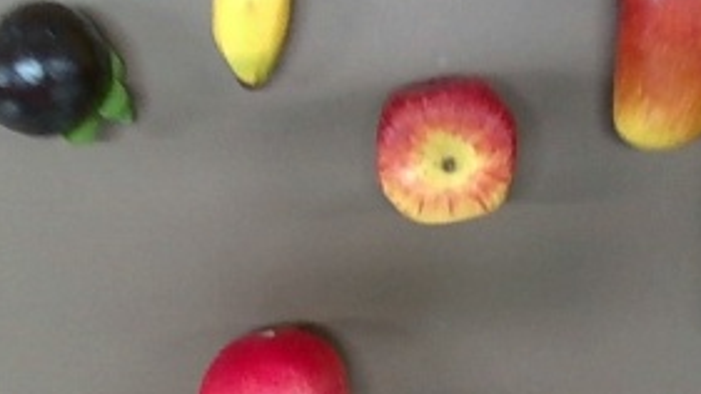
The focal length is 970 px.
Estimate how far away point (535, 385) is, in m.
0.525
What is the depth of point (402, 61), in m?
0.469
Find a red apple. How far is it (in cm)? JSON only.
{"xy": [447, 130], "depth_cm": 41.6}
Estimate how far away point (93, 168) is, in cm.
49.2
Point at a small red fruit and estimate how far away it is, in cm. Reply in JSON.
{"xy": [275, 392], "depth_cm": 46.4}
